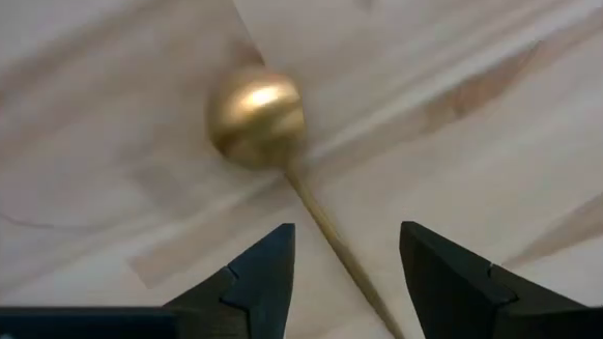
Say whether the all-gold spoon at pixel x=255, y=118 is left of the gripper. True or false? True.
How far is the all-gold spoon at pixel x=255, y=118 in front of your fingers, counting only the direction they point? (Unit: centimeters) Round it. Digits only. 5
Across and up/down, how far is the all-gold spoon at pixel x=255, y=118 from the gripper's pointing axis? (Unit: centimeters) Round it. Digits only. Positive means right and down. [-4, -3]
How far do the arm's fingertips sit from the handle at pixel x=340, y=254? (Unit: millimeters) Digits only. 68
